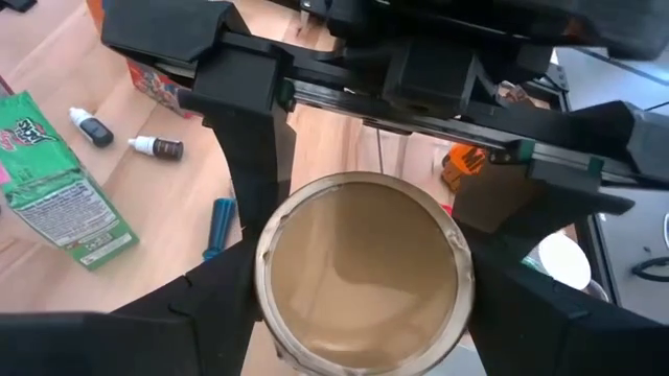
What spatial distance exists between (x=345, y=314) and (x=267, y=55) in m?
0.078

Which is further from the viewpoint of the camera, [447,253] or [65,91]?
[65,91]

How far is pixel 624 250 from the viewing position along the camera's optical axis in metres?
1.641

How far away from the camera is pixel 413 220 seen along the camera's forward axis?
0.099 meters

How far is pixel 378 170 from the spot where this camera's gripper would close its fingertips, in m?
0.292

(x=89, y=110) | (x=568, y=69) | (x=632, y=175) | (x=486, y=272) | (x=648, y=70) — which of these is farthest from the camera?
(x=648, y=70)

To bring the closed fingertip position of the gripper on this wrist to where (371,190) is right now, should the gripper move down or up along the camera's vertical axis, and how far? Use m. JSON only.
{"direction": "up", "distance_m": 0.018}

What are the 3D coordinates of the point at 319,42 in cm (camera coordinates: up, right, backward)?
(21.0, -1.8, -48.1)

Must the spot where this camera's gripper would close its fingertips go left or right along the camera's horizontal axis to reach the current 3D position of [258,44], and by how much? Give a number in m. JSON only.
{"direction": "left", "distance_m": 0.032}

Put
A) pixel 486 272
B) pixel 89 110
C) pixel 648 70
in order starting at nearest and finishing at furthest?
1. pixel 486 272
2. pixel 89 110
3. pixel 648 70

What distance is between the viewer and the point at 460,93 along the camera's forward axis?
9.5 cm

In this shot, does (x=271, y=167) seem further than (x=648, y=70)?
No

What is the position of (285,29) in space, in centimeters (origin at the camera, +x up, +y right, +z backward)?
(22.5, -6.5, -47.6)

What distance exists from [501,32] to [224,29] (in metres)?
0.078

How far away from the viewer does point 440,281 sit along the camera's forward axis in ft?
0.306

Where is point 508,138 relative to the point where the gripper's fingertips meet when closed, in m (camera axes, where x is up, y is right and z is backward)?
(0.036, 0.049, -0.005)

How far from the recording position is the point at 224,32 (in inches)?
3.87

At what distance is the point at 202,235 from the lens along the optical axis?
0.309 m

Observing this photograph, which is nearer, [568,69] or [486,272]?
[486,272]

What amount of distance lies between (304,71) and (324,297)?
72 mm

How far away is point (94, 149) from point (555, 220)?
370 mm

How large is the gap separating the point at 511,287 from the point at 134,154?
350 millimetres

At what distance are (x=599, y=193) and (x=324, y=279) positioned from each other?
3.40 inches

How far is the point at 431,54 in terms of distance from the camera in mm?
96

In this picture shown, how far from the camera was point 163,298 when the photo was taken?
65 millimetres

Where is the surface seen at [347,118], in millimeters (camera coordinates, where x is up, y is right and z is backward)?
(89, 19, -424)

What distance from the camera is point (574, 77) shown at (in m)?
2.293
